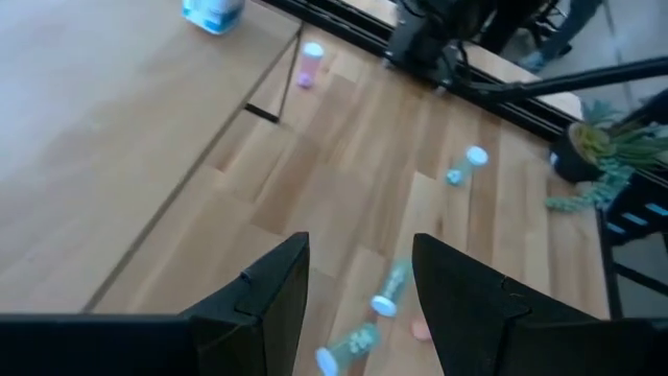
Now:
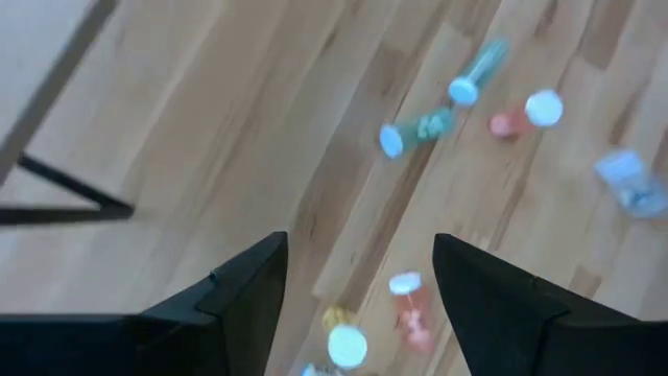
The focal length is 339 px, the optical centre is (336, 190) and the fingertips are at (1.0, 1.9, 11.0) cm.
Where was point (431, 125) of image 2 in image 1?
[361, 339]
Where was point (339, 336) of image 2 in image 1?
out of view
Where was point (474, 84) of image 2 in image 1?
[391, 297]
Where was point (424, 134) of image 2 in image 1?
[356, 349]
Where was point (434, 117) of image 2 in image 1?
[363, 332]
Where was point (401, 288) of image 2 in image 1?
out of view
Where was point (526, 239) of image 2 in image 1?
out of view
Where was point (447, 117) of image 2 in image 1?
[373, 330]
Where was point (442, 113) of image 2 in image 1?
[368, 328]
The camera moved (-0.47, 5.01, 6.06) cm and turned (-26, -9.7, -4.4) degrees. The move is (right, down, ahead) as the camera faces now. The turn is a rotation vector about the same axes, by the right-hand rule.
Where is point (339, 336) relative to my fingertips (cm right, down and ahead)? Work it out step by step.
Match in image 1: out of view, so can't triangulate
Estimated depth: about 22.9 cm
Right of the camera = (x - centre x) * depth / focal length = (339 - 336) * 22.9 / 339 = 0.2 cm
Down from the camera = (y - centre y) * depth / focal length = (336 - 190) * 22.9 / 339 = 9.9 cm
From the fingertips = (right, down, depth) - fingertips = (0.2, 9.9, 22.9) - (1.0, 1.9, 11.0) = (-0.8, 8.0, 11.9) cm
Between the fingers? no
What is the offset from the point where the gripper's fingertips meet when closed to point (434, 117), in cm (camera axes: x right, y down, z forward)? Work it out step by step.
Match in image 1: (363, 332)
Lens distortion: small
Without the rotation = (363, 332) rotated by (26, 9.7, 4.4) degrees = (414, 176)
Shift in y = 176 - 117 = 59 px
Pixels from centre = 176 - 190 = -14 px
Depth = (focal length * move down - pixels from centre * move ahead) / shift = (339 * 5.01 - (-14) * 6.06) / 59 = (1698.39 - (-84.84)) / 59 = 1783.23 / 59 = 30.2 cm
Right of the camera = (x - centre x) * depth / focal length = (434 - 336) * 30.2 / 339 = 8.7 cm
Down from the camera = (y - centre y) * depth / focal length = (117 - 190) * 30.2 / 339 = -6.5 cm
From the fingertips = (right, down, depth) - fingertips = (8.7, -6.5, 30.2) - (1.0, 1.9, 11.0) = (7.7, -8.4, 19.2) cm
Between the fingers? no
